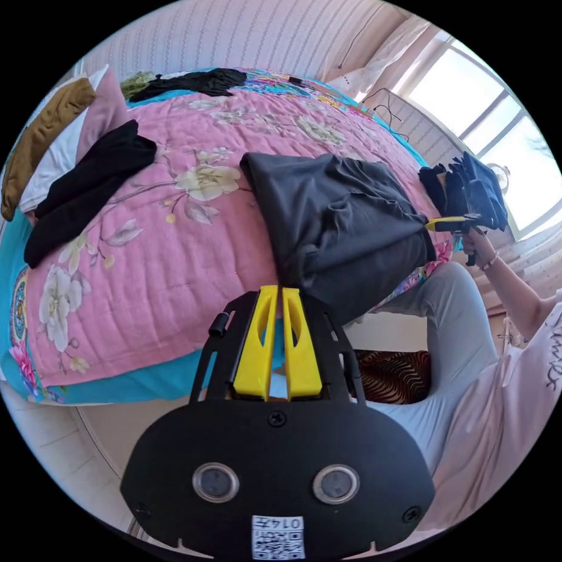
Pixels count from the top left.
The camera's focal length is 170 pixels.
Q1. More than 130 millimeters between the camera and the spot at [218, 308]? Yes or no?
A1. yes

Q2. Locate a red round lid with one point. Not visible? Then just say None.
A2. None

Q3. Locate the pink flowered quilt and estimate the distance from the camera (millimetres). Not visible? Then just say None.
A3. [143, 256], 160 millimeters

